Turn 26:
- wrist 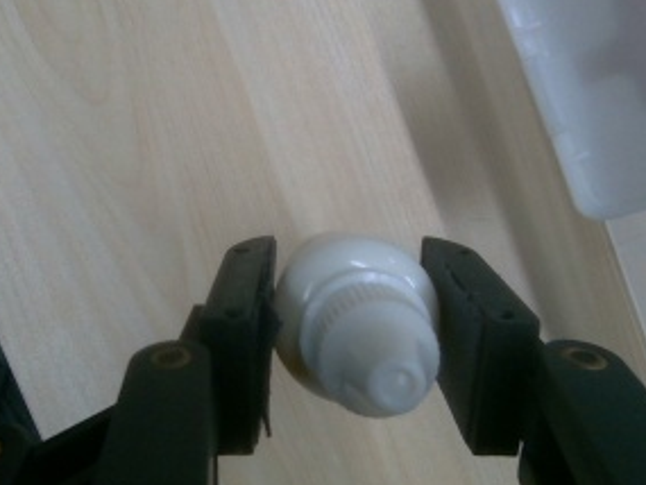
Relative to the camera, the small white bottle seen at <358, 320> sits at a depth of 3.0 inches.
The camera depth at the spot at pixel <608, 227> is 7.4 inches.
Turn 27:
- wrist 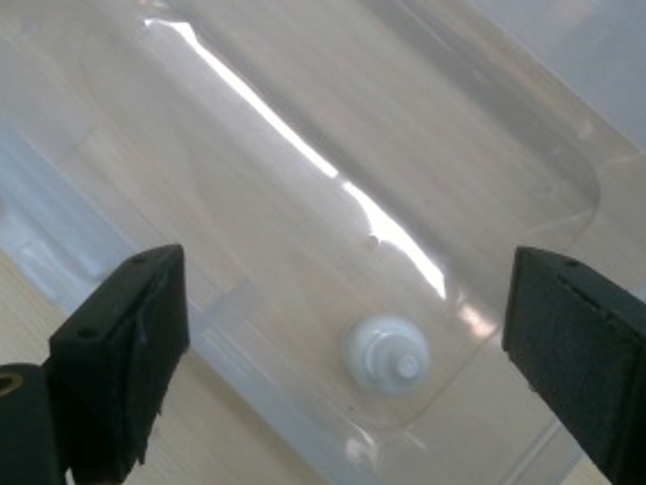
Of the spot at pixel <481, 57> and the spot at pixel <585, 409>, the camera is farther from the spot at pixel <481, 57>.
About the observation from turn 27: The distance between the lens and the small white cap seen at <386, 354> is 9.3 inches.
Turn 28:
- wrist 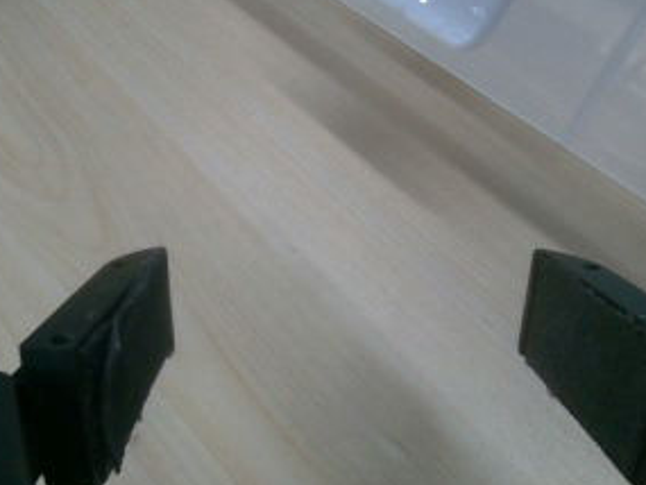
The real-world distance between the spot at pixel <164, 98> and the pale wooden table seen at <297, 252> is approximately 3.7 inches.
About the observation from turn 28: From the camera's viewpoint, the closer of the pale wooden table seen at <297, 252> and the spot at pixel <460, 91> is the pale wooden table seen at <297, 252>.
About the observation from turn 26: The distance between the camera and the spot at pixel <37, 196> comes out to 6.4 inches.
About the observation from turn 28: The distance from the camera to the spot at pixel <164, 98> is 8.1 inches.
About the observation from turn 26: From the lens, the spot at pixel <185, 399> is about 2.4 inches away.
